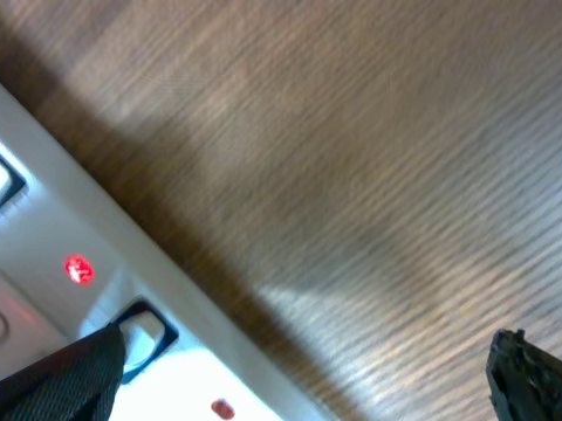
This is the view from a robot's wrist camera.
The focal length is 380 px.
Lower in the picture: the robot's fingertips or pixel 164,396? Pixel 164,396 is lower in the picture.
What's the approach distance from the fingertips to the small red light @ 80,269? 0.8 cm more.
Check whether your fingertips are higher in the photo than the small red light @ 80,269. No.
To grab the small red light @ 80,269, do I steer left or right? Pretty sure it's left.
